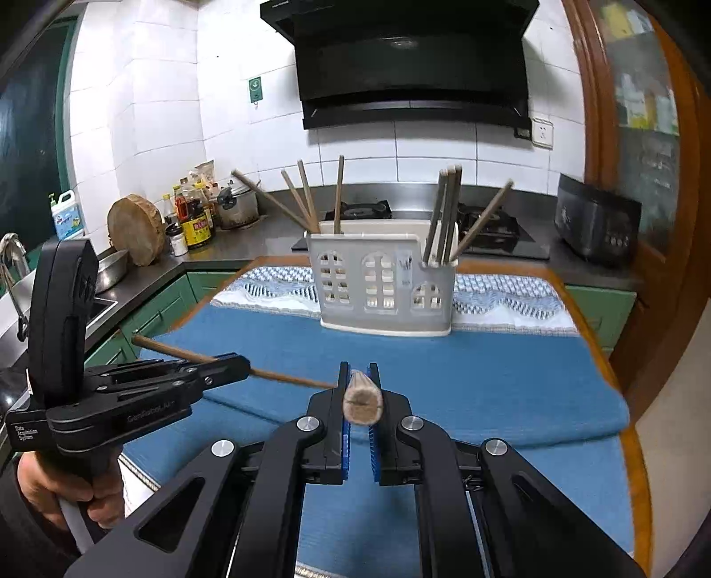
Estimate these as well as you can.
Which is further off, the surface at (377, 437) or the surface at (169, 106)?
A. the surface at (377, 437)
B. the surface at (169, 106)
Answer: B
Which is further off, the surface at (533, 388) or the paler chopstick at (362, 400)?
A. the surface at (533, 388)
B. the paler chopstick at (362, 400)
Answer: A
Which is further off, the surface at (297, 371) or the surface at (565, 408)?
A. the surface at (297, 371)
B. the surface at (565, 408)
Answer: A
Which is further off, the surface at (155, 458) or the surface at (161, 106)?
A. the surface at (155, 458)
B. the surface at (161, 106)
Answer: B
